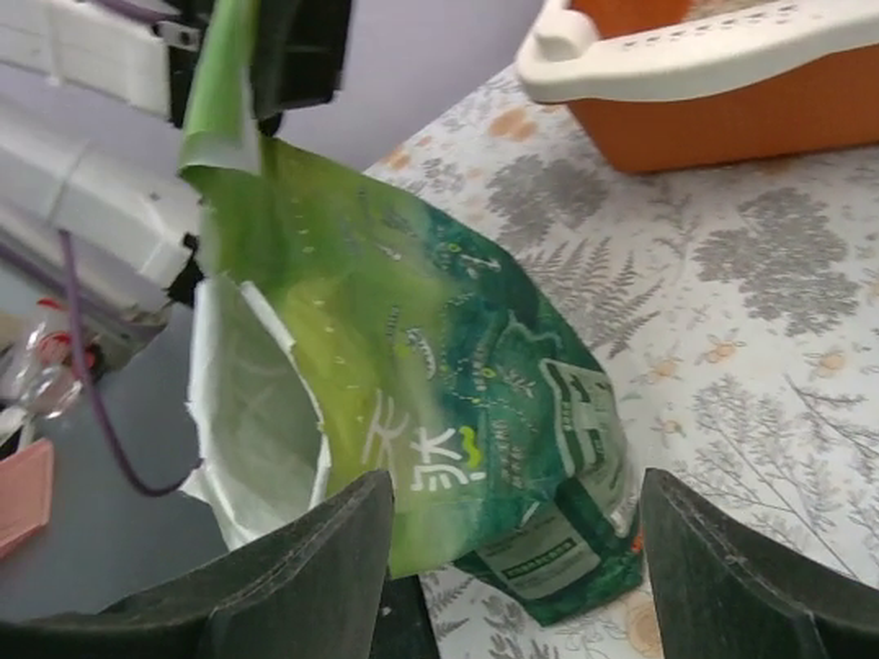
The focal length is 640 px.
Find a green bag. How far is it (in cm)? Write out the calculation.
Pixel: (448, 380)
Edge pixels: (196, 80), (599, 604)
Size in pixels = sqrt((599 - 196)^2 + (604 - 80)^2) = 661 px
Actual size: about 27.5 cm
Distance from the camera = focal length * actual size / size in pixels = 640 * 27.5 / 661 = 26.6 cm
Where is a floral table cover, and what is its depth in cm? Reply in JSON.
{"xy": [814, 327], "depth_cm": 36.3}
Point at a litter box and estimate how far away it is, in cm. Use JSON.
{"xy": [673, 82], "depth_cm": 37.3}
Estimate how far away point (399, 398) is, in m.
0.259
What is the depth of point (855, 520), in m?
0.296
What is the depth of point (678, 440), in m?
0.364
